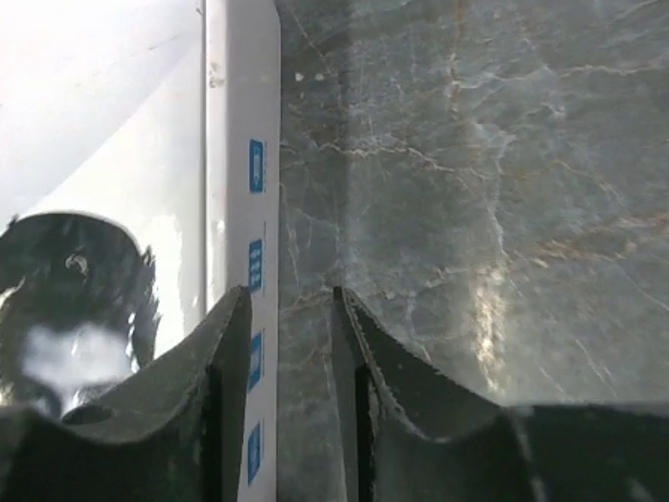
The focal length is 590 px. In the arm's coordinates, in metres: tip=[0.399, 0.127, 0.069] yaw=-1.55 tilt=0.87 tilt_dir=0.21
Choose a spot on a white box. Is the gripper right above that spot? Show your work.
White box: pixel (117, 73)
Going straight down, the gripper lands at: (330, 277)
Gap right in the picture ~ -0.046 m
Gap up in the picture ~ 0.059 m
Picture right, in the arm's axes = (cos(yaw), sin(yaw)) = (cos(-1.55), sin(-1.55)) = (0.021, -1.000)
Picture up, in the arm's axes = (-sin(yaw), cos(yaw)) = (1.000, 0.021)
Move = gap right * picture right + gap up * picture up = -0.046 * (0.021, -1.000) + 0.059 * (1.000, 0.021) = (0.058, 0.047) m
New position = tip + move = (0.399, 0.127) + (0.058, 0.047) = (0.457, 0.174) m
Length of the move = sqrt(0.058**2 + 0.047**2) = 0.075 m
Lined up (within 0.02 m)? 0.075 >= 0.02, so no
